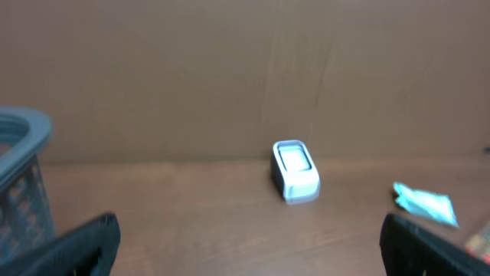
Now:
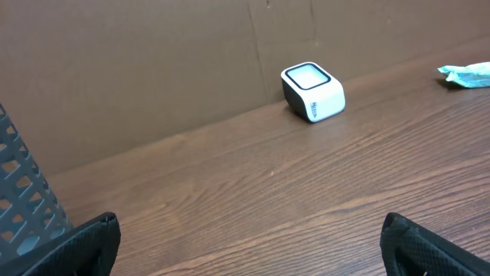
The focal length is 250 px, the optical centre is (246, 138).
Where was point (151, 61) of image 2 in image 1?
[163, 98]
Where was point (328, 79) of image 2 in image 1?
[309, 166]
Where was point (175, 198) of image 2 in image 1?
[155, 244]
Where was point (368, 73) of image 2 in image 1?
[344, 156]
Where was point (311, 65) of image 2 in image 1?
[299, 146]
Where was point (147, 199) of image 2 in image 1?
[129, 236]
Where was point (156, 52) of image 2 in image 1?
[171, 92]
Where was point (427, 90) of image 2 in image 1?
[382, 198]
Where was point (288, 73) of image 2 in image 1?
[279, 148]
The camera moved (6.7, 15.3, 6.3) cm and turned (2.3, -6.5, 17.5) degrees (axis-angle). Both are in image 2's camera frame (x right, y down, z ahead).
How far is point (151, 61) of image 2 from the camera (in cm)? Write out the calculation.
In image 1: (163, 98)
Lens distortion: small
Without the rotation = (163, 98) rotated by (-2.3, 6.5, -17.5) degrees = (187, 131)
Shift in y = 131 − 61 = 70 px
Pixels from centre = 131 − 138 = -7 px
Depth = (focal length × move down − pixels from centre × move ahead) ÷ shift = (250 × 15.3 − (-7) × 6.3) ÷ 70 = (3825 − (-44.1)) ÷ 70 = 3869.1 ÷ 70 = 55.3 cm
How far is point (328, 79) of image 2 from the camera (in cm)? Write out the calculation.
In image 1: (309, 166)
Lens distortion: small
Without the rotation = (309, 166) rotated by (-2.3, 6.5, -17.5) degrees = (347, 152)
Shift in y = 152 − 79 = 73 px
Pixels from centre = 152 − 138 = 14 px
Depth = (focal length × move down − pixels from centre × move ahead) ÷ shift = (250 × 15.3 − 14 × 6.3) ÷ 73 = (3825 − 88.2) ÷ 73 = 3736.8 ÷ 73 = 51.2 cm
